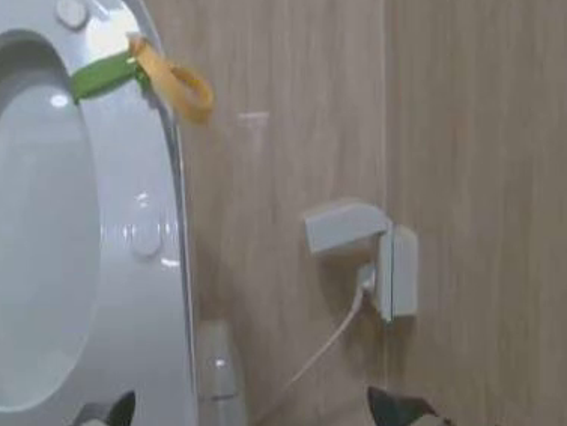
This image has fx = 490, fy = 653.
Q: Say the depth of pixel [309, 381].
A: 32.3 in.
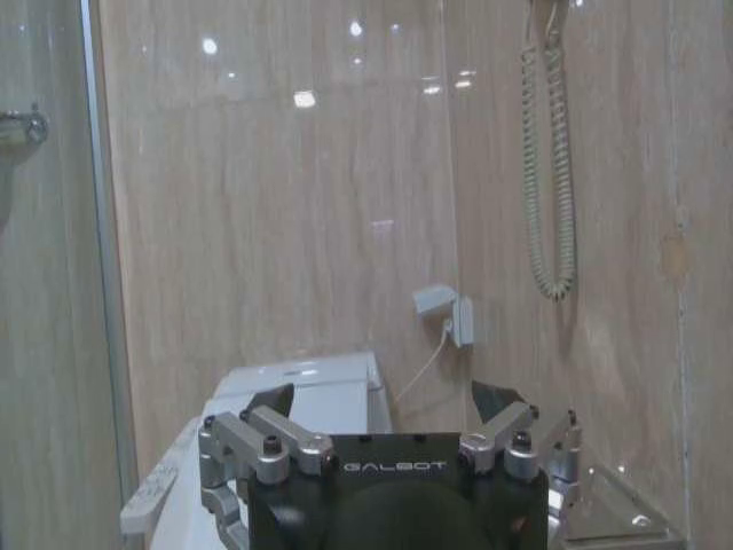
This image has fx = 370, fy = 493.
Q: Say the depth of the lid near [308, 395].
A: 31.3 in.
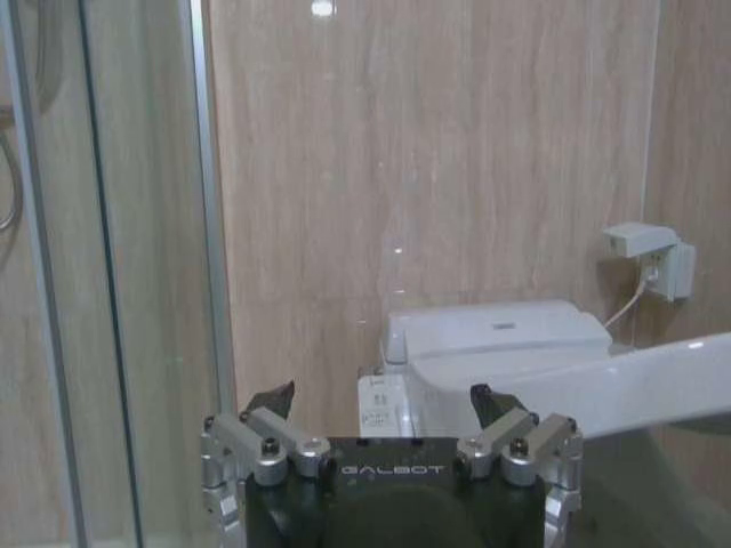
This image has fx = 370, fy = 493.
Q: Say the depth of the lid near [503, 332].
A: 26.5 in.
